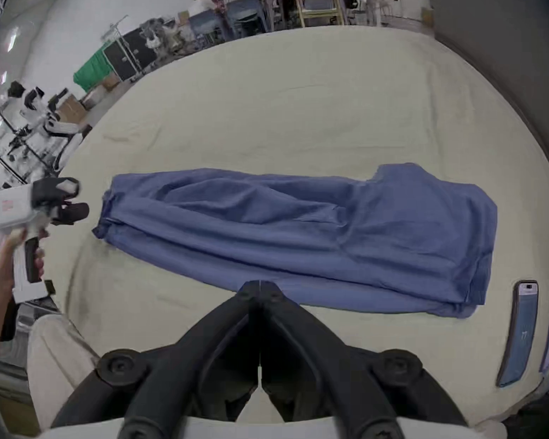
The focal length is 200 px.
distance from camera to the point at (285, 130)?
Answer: 0.347 m
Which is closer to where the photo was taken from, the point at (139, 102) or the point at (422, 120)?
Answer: the point at (422, 120)
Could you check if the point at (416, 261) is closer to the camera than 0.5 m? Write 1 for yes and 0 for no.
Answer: 1
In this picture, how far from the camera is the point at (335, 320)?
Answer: 0.195 m
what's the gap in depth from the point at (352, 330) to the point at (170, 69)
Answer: 0.703 m
